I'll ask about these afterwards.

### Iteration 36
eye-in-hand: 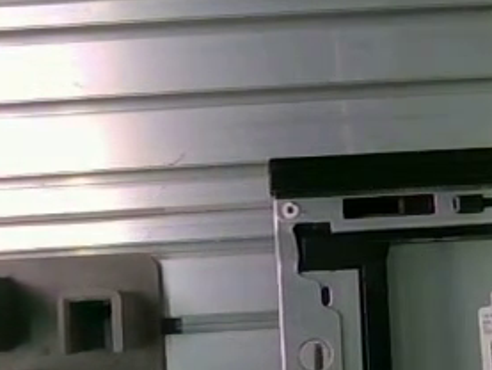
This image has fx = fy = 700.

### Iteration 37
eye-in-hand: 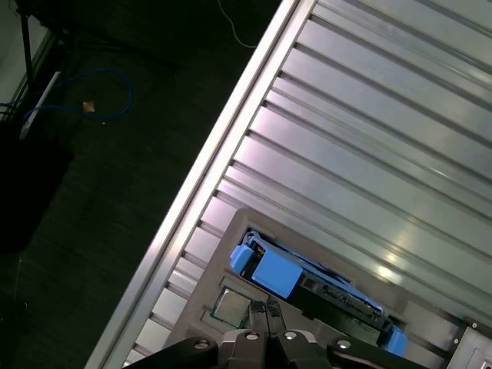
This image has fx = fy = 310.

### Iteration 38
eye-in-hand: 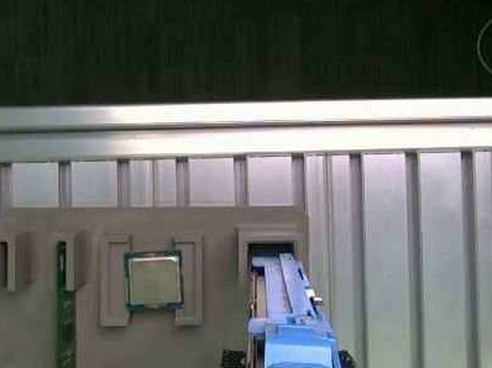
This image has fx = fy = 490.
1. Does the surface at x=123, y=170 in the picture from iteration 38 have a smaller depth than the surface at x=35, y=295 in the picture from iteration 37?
Yes
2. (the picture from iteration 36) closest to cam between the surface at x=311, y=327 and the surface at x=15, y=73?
The surface at x=311, y=327

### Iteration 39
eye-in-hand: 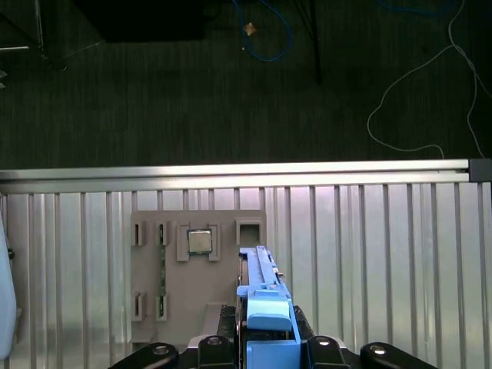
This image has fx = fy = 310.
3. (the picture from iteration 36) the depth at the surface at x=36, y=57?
39.7 cm
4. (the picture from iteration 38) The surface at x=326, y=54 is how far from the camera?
111.8 cm

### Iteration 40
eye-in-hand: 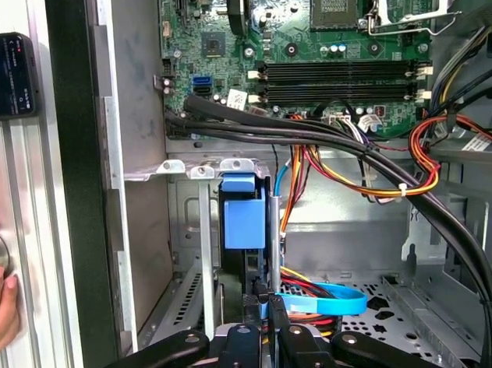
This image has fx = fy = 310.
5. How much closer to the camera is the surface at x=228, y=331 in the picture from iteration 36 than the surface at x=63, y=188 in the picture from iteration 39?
10.1 cm
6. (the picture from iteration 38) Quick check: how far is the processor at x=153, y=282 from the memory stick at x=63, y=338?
6.5 cm
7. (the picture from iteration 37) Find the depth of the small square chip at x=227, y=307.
32.5 cm
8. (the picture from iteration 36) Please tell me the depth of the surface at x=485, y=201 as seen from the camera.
20.0 cm
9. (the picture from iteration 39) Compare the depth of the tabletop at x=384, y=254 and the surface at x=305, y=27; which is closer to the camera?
The tabletop at x=384, y=254
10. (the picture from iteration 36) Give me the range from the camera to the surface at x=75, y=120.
38.9 cm
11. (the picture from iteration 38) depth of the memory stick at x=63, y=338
31.4 cm
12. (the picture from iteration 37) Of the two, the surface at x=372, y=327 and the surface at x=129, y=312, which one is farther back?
The surface at x=129, y=312
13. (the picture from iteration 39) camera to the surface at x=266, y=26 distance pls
130.3 cm
